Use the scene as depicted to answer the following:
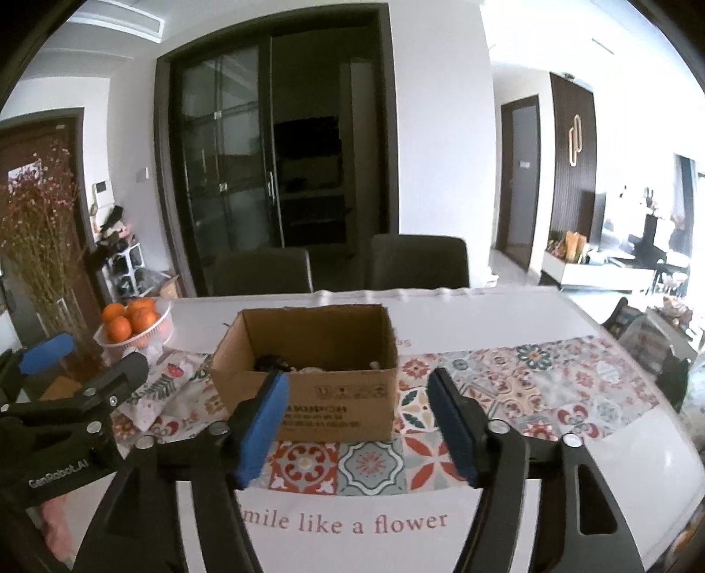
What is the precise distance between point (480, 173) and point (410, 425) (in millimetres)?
1485

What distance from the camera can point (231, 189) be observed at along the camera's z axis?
149.6cm

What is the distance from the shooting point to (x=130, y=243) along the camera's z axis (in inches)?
55.60

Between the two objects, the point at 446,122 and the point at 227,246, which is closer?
the point at 446,122

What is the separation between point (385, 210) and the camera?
155.2 cm

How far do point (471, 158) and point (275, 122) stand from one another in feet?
3.98

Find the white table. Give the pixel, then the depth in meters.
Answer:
(485, 309), 0.668 meters

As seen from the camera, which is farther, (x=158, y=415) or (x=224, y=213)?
(x=224, y=213)

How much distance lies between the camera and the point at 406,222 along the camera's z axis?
1.49 meters

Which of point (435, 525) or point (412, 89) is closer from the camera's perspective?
point (435, 525)

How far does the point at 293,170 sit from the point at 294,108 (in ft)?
1.42

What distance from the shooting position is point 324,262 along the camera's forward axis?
2169 millimetres

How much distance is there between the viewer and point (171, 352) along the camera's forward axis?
45.1 centimetres

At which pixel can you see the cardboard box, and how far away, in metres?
(309, 379), 0.283 metres

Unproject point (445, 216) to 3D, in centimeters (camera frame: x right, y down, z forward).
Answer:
(51.6, -50.7, 147.1)

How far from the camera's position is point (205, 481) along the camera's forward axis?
0.170ft

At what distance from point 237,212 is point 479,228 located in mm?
1535

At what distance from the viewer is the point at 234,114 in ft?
4.11

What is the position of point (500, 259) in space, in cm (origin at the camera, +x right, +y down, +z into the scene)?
(184.7, -56.6, 310.8)
